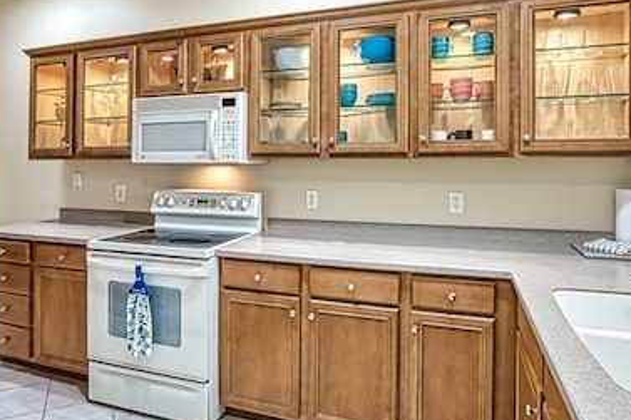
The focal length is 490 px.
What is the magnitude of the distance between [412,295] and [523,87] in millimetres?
1078

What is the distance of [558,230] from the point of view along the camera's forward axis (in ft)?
8.29

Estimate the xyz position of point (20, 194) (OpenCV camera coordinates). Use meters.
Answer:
(-2.35, -0.13, 3.88)

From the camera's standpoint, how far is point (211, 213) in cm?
300

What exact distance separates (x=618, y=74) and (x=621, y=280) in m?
0.96

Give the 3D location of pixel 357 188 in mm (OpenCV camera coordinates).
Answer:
(244, -133, 2874)

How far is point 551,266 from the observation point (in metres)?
2.05

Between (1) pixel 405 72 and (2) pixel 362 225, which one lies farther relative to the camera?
(2) pixel 362 225

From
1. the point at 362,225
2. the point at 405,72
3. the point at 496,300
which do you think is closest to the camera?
the point at 496,300

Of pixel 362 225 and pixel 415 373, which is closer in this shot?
pixel 415 373

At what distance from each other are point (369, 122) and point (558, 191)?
102 centimetres

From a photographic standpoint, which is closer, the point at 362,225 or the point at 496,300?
the point at 496,300

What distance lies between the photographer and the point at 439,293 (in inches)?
84.3

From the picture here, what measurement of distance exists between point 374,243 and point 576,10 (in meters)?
1.49

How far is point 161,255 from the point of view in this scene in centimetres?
253

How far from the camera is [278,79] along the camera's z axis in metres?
2.76

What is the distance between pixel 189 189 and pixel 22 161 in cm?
169

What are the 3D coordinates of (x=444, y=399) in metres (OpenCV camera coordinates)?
(0.55, 0.81, 2.17)

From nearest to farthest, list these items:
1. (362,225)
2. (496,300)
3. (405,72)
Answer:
(496,300) → (405,72) → (362,225)

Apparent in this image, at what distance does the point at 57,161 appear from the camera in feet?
12.2

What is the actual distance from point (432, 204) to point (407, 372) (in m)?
0.94

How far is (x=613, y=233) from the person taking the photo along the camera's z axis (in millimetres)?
2450

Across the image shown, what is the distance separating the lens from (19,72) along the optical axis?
3837 mm
